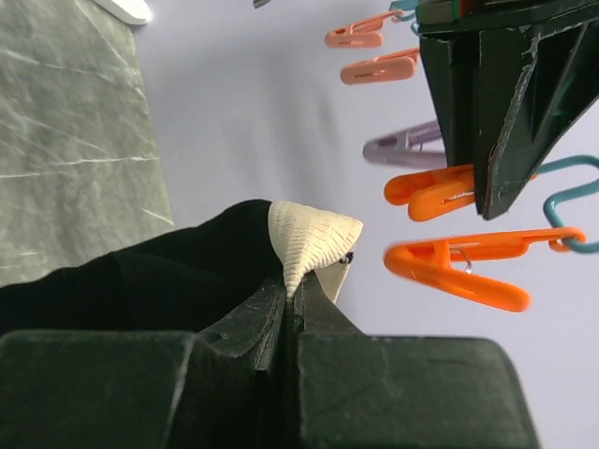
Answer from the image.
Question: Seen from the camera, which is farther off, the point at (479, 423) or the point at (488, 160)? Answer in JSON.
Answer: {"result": "point at (488, 160)"}

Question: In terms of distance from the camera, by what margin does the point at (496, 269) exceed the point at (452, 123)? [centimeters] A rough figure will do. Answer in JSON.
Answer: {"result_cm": 27}

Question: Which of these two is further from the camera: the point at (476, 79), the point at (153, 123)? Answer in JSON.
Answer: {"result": "point at (153, 123)"}

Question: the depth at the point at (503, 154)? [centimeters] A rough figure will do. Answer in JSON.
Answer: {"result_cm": 15}

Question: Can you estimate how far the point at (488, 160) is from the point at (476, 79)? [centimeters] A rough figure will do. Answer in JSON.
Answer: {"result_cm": 3}

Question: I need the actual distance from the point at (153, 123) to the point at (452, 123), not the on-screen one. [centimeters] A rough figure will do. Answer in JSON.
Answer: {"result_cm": 46}

